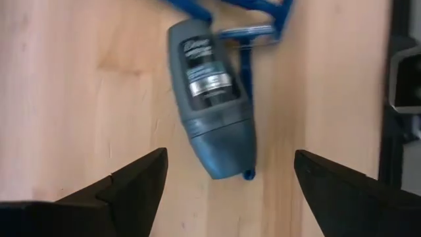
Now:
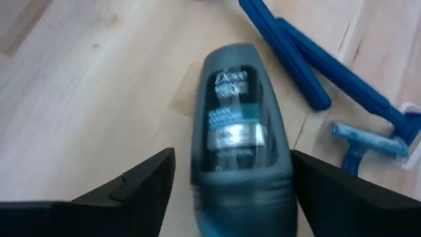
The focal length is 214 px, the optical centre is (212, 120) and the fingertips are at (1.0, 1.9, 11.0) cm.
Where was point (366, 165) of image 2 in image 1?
[257, 51]
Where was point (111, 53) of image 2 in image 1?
[37, 47]
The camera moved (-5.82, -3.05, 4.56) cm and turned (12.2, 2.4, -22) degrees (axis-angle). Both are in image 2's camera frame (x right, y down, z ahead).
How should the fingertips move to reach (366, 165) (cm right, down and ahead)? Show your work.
Match in image 1: (257, 51)
Lens distortion: small
Without the rotation = (257, 51) rotated by (-12.2, -2.4, 22) degrees = (260, 117)
Shift in x = 260 - 366 = -106 px
Pixels from centre = 260 - 212 = 48 px
Depth = (focal length * move right - pixels from centre * move ahead) / shift = (214 * (-5.82) - 48 * 4.56) / (-106) = (-1245.48 - 218.88) / (-106) = -1464.36 / (-106) = 13.8 cm
Right of the camera = (x - centre x) * depth / focal length = (366 - 212) * 13.8 / 214 = 9.9 cm
Down from the camera = (y - centre y) * depth / focal length = (165 - 120) * 13.8 / 214 = 2.9 cm
From the fingertips = (right, down, depth) - fingertips = (9.9, 2.9, 13.8) - (1.0, 1.9, 11.0) = (8.9, 1.0, 2.8) cm
Is that point where the fingertips would close? no
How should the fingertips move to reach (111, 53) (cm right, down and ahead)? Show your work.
Match in image 1: (37, 47)
Lens distortion: small
Without the rotation = (37, 47) rotated by (-12.2, -2.4, 22) degrees = (67, 35)
Shift in x = 67 - 111 = -44 px
Pixels from centre = 67 - 212 = -145 px
Depth = (focal length * move right - pixels from centre * move ahead) / shift = (214 * (-5.82) - (-145) * 4.56) / (-44) = (-1245.48 - (-661.2)) / (-44) = -584.28 / (-44) = 13.3 cm
Right of the camera = (x - centre x) * depth / focal length = (111 - 212) * 13.3 / 214 = -6.3 cm
Down from the camera = (y - centre y) * depth / focal length = (53 - 120) * 13.3 / 214 = -4.2 cm
From the fingertips = (right, down, depth) - fingertips = (-6.3, -4.2, 13.3) - (1.0, 1.9, 11.0) = (-7.3, -6.1, 2.3) cm
Is that point where the fingertips would close? no
